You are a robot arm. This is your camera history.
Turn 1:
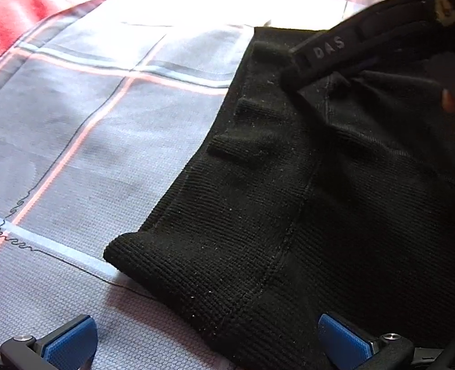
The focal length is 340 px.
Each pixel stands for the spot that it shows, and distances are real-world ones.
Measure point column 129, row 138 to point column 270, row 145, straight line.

Looks like 0.091 m.

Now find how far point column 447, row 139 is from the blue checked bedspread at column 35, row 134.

roughly 0.300 m

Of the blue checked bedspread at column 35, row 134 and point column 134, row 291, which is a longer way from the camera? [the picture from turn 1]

The blue checked bedspread at column 35, row 134, I'd say.

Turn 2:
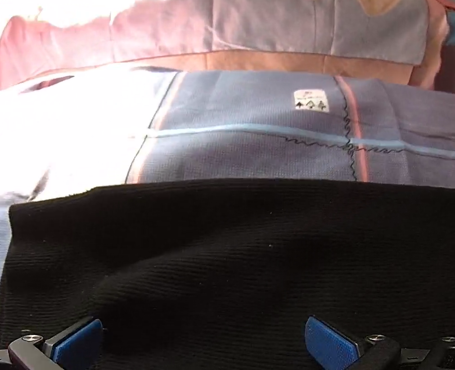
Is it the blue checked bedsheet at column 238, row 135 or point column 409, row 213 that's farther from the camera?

the blue checked bedsheet at column 238, row 135

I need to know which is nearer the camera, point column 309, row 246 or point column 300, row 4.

The closer one is point column 309, row 246.

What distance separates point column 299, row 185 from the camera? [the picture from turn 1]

0.186 m from the camera.

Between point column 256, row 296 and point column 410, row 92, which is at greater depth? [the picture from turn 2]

Point column 410, row 92 sits farther back.

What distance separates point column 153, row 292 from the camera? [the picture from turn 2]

Close to 0.138 m.

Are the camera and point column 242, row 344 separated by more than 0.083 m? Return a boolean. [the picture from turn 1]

True

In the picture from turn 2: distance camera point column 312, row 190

Close to 0.175 m.

